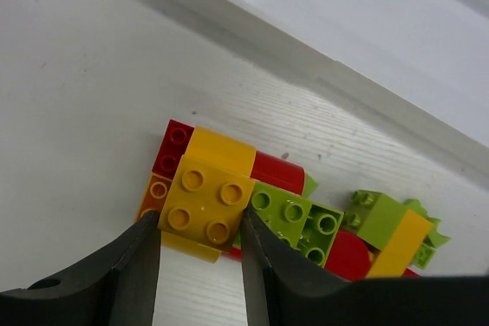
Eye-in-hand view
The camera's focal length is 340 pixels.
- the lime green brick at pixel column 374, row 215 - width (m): 0.032
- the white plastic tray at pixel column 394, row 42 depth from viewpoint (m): 0.238
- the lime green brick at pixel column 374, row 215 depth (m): 0.212
